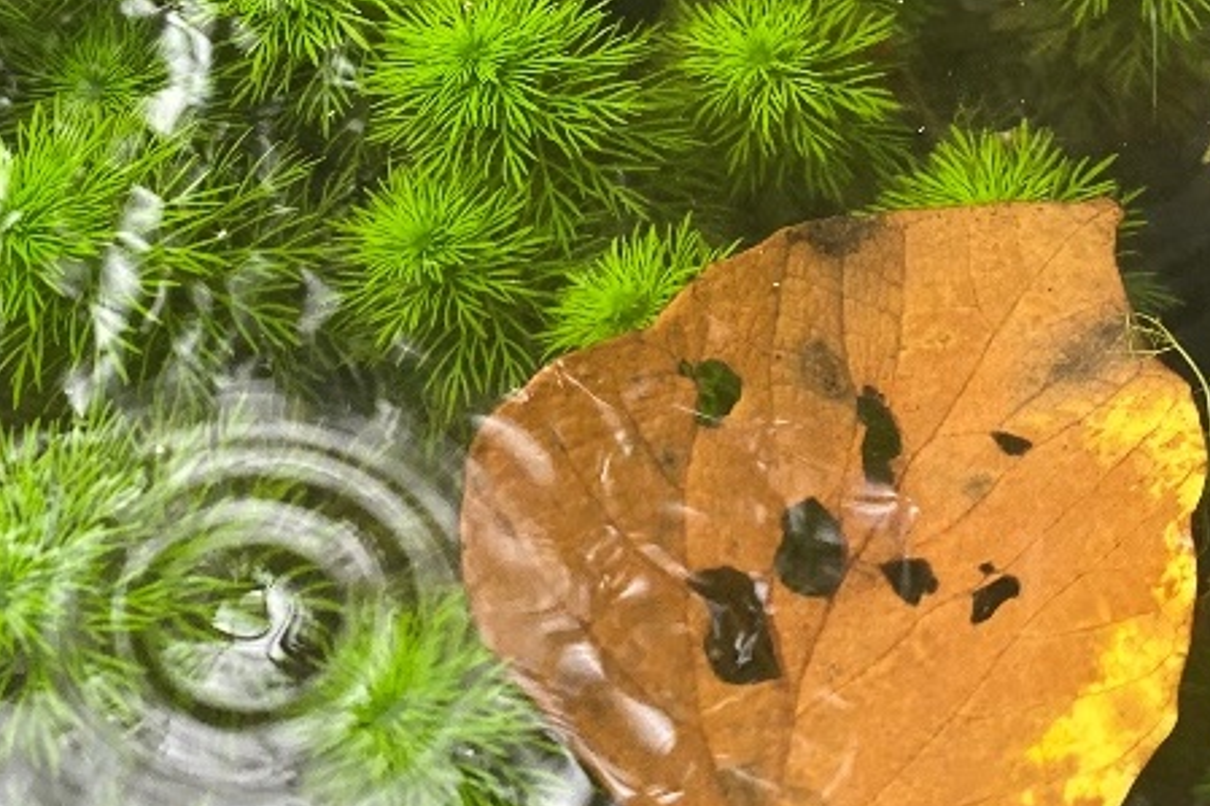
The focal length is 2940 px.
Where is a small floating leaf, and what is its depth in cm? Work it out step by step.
Location: (852, 553)
Edge pixels: (513, 669), (1192, 427)
Size in pixels = sqrt((1192 - 513)^2 + (669 - 427)^2) = 721 px
Physical size ≈ 8.0 cm
Depth = focal length * physical size / size in pixels = 2940 * 8.0 / 721 = 32.6 cm
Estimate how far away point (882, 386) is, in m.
0.336
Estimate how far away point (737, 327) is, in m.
0.338
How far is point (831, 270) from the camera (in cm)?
34.2
